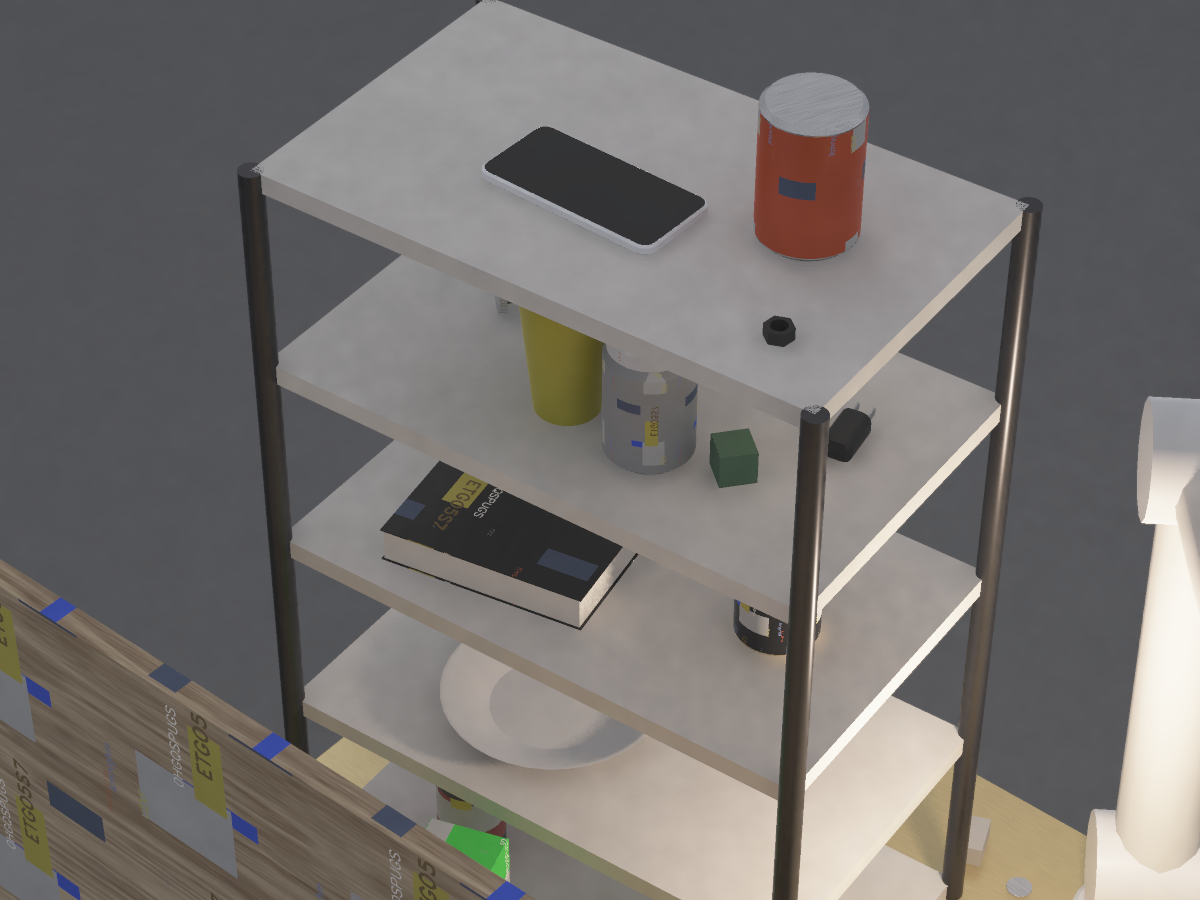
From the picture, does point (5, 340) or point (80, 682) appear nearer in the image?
point (80, 682)

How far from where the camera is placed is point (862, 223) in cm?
218.2

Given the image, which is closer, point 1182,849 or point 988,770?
point 1182,849

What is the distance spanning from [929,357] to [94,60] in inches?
58.11

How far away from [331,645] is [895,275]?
1.953m

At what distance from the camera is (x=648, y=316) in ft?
6.890

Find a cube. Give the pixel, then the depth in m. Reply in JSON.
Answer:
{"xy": [734, 458], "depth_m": 2.217}

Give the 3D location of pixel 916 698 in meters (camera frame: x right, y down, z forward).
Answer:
(0.394, 0.309, 3.909)

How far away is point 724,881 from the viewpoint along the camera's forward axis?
241.3 cm

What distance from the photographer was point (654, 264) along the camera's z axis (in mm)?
2144

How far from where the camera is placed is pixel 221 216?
4.682 metres

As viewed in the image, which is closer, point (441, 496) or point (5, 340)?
point (441, 496)

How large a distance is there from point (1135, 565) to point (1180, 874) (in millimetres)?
1621

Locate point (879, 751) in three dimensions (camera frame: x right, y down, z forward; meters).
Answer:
(0.224, 0.242, 2.520)

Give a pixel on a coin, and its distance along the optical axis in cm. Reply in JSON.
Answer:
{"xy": [1019, 887], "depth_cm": 266.1}

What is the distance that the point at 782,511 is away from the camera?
87.16 inches

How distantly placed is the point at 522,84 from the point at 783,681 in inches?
18.96

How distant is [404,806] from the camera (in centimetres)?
271.0

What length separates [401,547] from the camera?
2.416m
